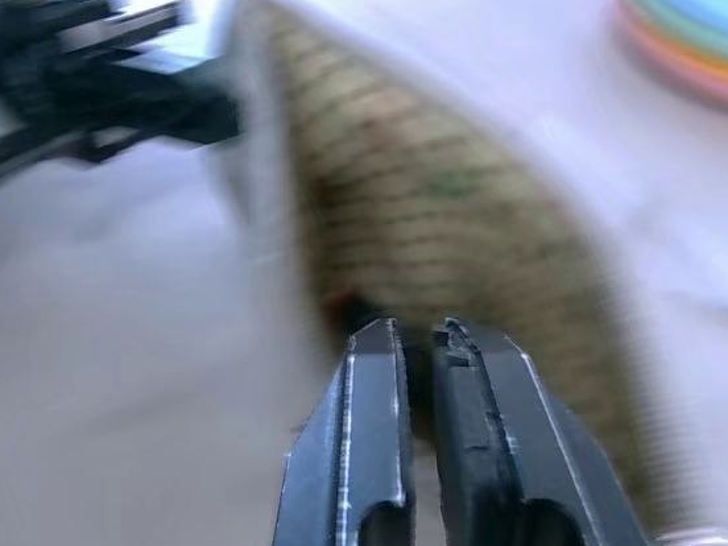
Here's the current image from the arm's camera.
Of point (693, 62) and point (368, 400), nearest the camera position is point (368, 400).
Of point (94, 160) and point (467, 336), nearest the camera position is point (467, 336).
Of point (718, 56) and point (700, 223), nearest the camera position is point (700, 223).
